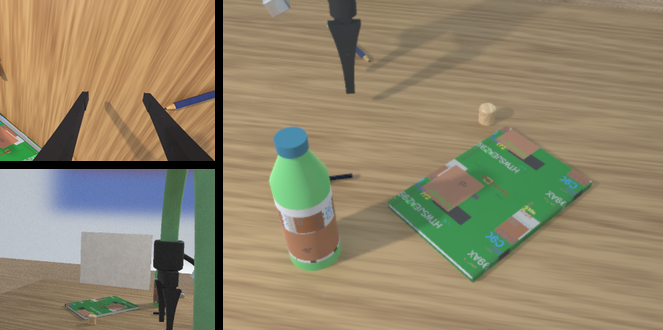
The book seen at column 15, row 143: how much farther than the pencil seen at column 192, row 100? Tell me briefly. Close to 5.8 centimeters.
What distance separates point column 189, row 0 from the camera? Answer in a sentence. I'd estimate 12.1 centimeters.
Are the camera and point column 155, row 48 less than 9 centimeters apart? No
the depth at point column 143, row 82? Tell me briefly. Maybe 16.3 centimeters.
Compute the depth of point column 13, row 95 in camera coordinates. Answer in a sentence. It's about 18.4 centimeters away.
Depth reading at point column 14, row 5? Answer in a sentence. The camera is 13.2 centimeters from point column 14, row 5.
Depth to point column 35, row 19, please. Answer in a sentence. Point column 35, row 19 sits about 13.6 centimeters away.
